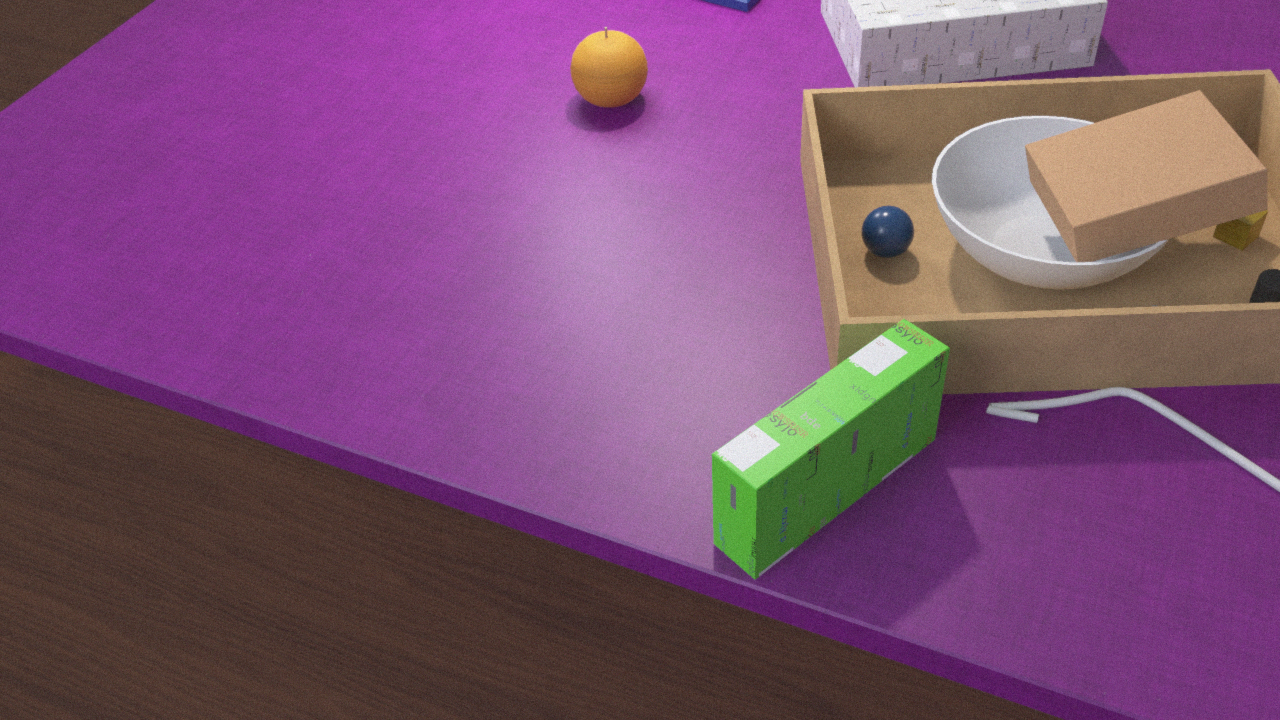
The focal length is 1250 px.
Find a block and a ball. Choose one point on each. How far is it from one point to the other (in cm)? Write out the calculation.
Block: pixel (1241, 230), depth: about 101.2 cm
Ball: pixel (887, 231), depth: about 100.9 cm
Gap in the image plane: about 28.7 cm
Depth gap = 101.2 - 100.9 = 0.3 cm
Straight-line distance = sqrt(gap in the image plane^2 + depth gap^2) = sqrt(28.7^2 + 0.3^2) = 28.7 cm
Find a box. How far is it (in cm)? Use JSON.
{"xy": [1146, 177], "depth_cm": 93.5}
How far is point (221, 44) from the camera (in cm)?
135.2
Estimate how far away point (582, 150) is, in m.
1.177
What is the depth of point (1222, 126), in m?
0.948
